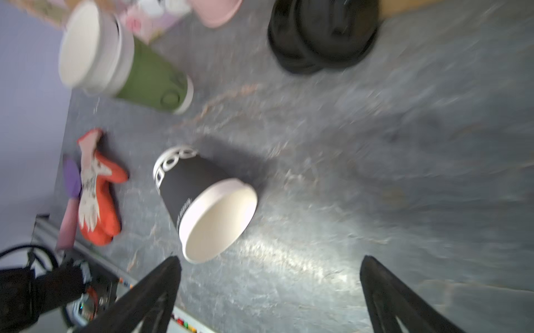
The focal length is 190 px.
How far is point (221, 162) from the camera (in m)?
0.259
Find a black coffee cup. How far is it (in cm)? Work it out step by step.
Location: (210, 202)
Endpoints: (168, 212), (243, 182)
Apparent span = sqrt((243 - 168)^2 + (212 - 182)^2) = 81 px
True span ≈ 7.3 cm
Depth = focal length * true span / apparent span = 190 * 7.3 / 81 = 17.1 cm
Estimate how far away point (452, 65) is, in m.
0.162
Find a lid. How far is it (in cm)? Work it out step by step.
Location: (336, 25)
Endpoints: (296, 33), (375, 33)
Apparent span = 375 - 296 = 79 px
True span ≈ 7.2 cm
Depth = focal length * true span / apparent span = 190 * 7.2 / 79 = 17.3 cm
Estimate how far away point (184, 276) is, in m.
0.268
